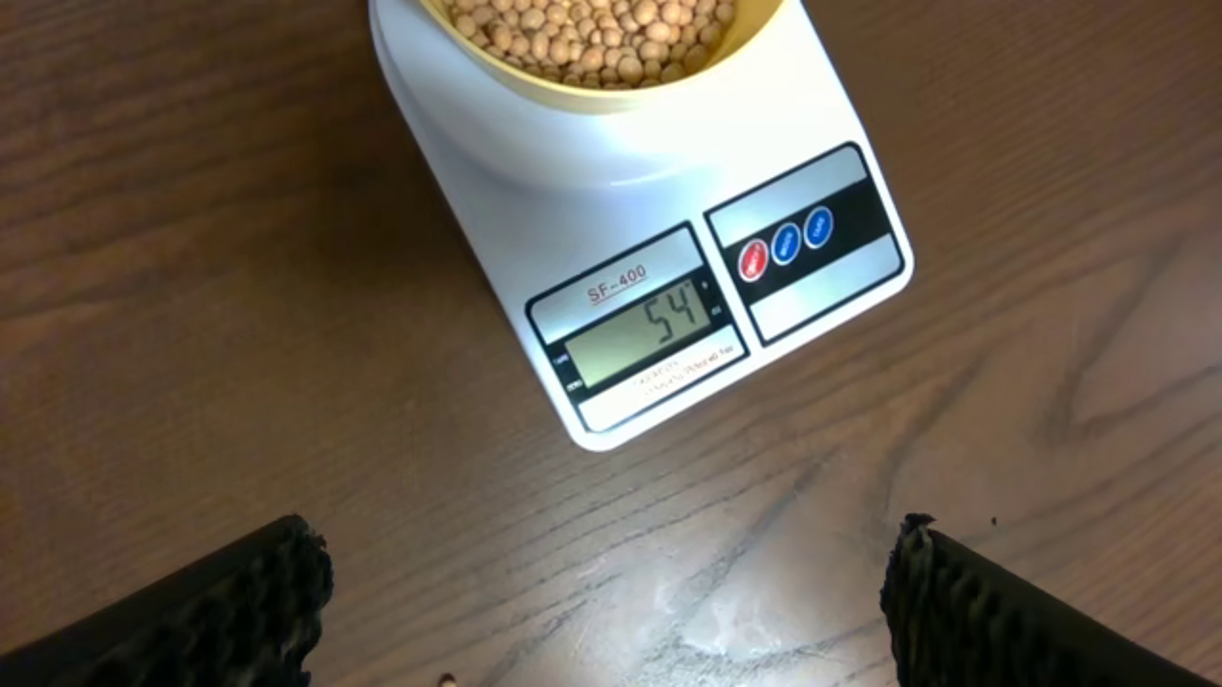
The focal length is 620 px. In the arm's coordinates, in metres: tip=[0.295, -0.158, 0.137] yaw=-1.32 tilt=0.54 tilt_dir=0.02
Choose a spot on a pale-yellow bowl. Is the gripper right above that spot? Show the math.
Pale-yellow bowl: at (587, 102)
Where the gripper would land: (562, 458)
Error right in the image ≈ 0.002 m
Error up in the image ≈ 0.112 m
Image right, in the arm's axes = (cos(yaw), sin(yaw)) = (cos(-1.32), sin(-1.32)) = (0.248, -0.969)
Image up, in the arm's axes = (-sin(yaw), cos(yaw)) = (0.969, 0.248)
Move = error right × image right + error up × image up = 0.002 × (0.248, -0.969) + 0.112 × (0.969, 0.248) = (0.109, 0.026) m
New position = tip + move = (0.295, -0.158) + (0.109, 0.026) = (0.404, -0.132) m
Length of the move = √(0.109² + 0.026²) = 0.112 m
Lined up (within 0.02 m)? 0.112 ≥ 0.02, so no
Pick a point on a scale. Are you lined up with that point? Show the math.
Scale: at (684, 231)
Where the gripper would land: (562, 458)
Error right in the image ≈ 0.041 m
Error up in the image ≈ 0.083 m
Image right, in the arm's axes = (cos(yaw), sin(yaw)) = (cos(-1.32), sin(-1.32)) = (0.248, -0.969)
Image up, in the arm's axes = (-sin(yaw), cos(yaw)) = (0.969, 0.248)
Move = error right × image right + error up × image up = 0.041 × (0.248, -0.969) + 0.083 × (0.969, 0.248) = (0.091, -0.019) m
New position = tip + move = (0.295, -0.158) + (0.091, -0.019) = (0.386, -0.177) m
Length of the move = √(0.091² + (-0.019)²) = 0.093 m
Lined up (within 0.02 m)? 0.093 ≥ 0.02, so no
